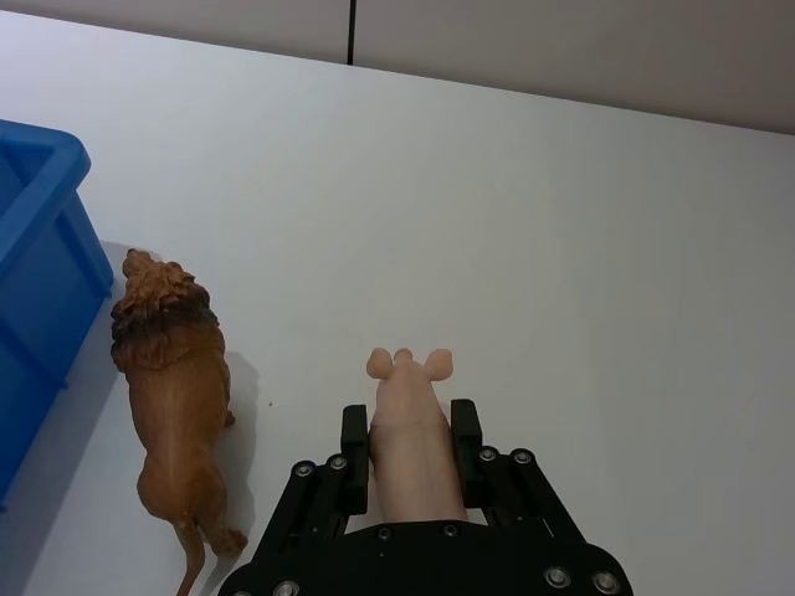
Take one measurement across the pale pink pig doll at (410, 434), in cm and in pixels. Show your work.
Physical size: about 2.6 cm
Endpoints: (371, 438), (449, 432)
Apparent size = sqrt((449 - 371)^2 + (438 - 432)^2) = 78 px
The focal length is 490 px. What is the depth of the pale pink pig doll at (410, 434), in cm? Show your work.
Depth = focal length * physical size / apparent size = 490 * 2.6 / 78 = 16.3 cm
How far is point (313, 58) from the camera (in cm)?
39.3
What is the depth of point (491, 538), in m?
0.115
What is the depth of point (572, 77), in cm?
38.9
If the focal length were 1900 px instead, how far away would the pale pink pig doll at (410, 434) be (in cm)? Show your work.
Depth = focal length * physical size / apparent size = 1900 * 2.6 / 78 = 63.3 cm
